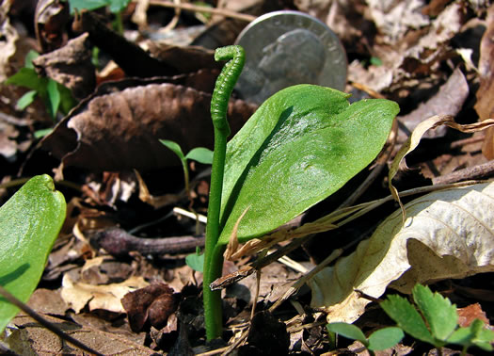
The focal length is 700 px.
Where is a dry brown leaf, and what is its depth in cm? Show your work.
Location: (138, 127)
Edge pixels: (42, 144), (255, 106)
Size in pixels = sqrt((255 - 42)^2 + (144 - 106)^2) = 216 px
True size ≈ 5.3 cm
Distance from the camera = focal length * true size / size in pixels = 700 * 5.3 / 216 = 17.2 cm
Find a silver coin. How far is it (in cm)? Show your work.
Location: (289, 55)
Edge pixels: (246, 60), (343, 49)
Size in pixels = sqrt((343 - 246)^2 + (60 - 49)^2) = 98 px
True size ≈ 2.6 cm
Distance from the camera = focal length * true size / size in pixels = 700 * 2.6 / 98 = 18.6 cm
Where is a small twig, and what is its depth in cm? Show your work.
Location: (306, 278)
Edge pixels: (269, 310), (341, 249)
Size in pixels = sqrt((341 - 269)^2 + (310 - 249)^2) = 94 px
True size ≈ 1.7 cm
Distance from the camera = focal length * true size / size in pixels = 700 * 1.7 / 94 = 12.7 cm
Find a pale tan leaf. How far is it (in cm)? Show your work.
Location: (98, 294)
Edge pixels: (61, 296), (148, 283)
Size in pixels = sqrt((148 - 61)^2 + (296 - 283)^2) = 88 px
True size ≈ 1.8 cm
Distance from the camera = focal length * true size / size in pixels = 700 * 1.8 / 88 = 14.3 cm
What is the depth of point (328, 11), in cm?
24.0
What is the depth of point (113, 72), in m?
0.202
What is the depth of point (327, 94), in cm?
12.1
